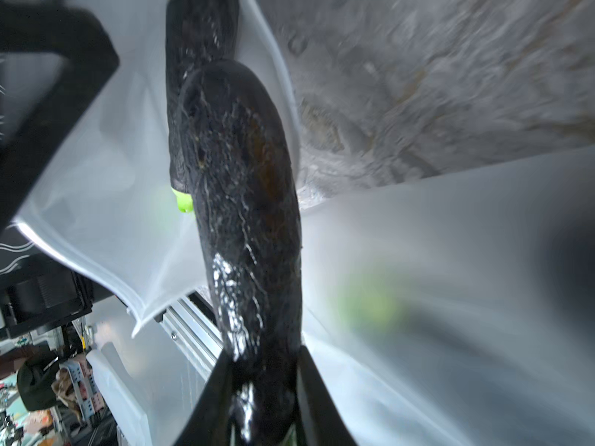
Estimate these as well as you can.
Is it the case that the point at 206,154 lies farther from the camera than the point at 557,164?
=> no
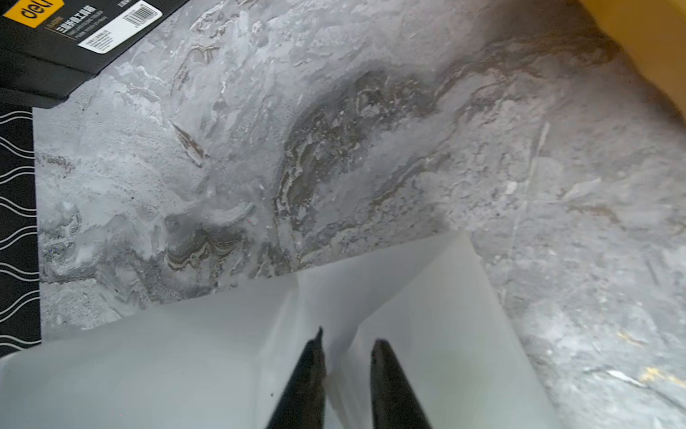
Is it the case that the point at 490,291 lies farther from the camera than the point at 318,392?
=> yes
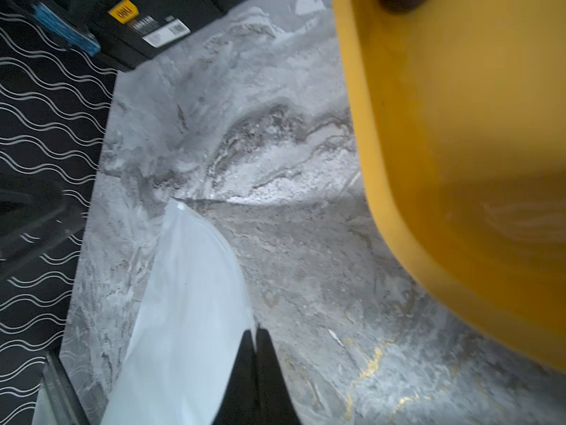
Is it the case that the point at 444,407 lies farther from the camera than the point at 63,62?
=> no
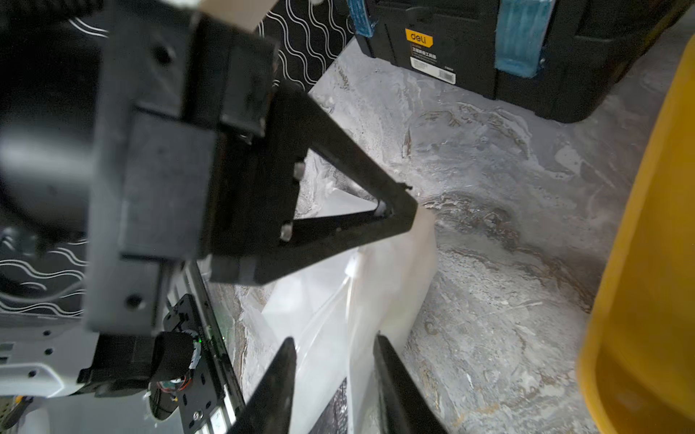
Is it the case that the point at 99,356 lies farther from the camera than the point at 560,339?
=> yes
